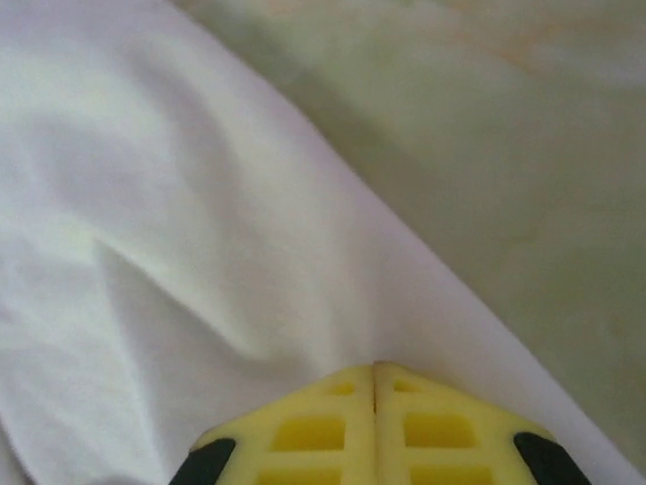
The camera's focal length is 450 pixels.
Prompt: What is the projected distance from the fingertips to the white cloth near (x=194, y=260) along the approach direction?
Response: 2.6 centimetres

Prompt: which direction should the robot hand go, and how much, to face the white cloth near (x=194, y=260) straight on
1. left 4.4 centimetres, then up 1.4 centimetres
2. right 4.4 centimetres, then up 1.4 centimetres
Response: 1

